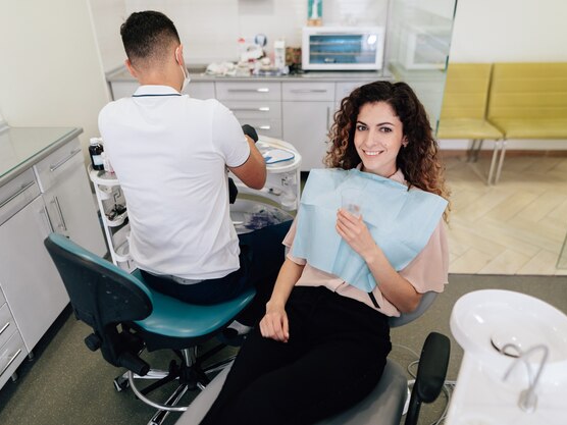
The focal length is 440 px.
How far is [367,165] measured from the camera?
143 cm

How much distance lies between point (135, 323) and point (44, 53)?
77.9 inches

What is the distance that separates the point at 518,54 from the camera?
369 cm

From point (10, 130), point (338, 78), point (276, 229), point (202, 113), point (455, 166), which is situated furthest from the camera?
point (455, 166)

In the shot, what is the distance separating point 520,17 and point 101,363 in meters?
3.89

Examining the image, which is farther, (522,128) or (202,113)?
(522,128)

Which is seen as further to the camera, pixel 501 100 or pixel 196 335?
pixel 501 100

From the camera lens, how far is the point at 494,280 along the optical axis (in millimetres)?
2531

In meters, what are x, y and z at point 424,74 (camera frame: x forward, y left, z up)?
(2.70, -0.86, 0.84)

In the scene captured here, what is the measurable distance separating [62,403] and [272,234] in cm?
112

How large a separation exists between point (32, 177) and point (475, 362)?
6.34 feet

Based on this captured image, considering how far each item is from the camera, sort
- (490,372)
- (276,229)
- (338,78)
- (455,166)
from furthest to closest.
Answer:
(455,166), (338,78), (276,229), (490,372)

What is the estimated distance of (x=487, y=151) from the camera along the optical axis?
416cm

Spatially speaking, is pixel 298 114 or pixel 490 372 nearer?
pixel 490 372

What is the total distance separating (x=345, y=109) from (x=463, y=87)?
2624mm

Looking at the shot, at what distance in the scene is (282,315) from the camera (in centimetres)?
135

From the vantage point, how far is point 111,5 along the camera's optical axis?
3437mm

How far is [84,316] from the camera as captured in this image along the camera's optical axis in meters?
1.27

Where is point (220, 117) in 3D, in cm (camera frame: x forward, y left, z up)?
(128, 18, 27)

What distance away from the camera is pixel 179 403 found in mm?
1843

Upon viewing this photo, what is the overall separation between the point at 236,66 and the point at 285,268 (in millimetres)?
2546

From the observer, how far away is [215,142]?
4.24 feet

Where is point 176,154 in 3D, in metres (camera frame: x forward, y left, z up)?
(1.28, 0.31, 0.17)
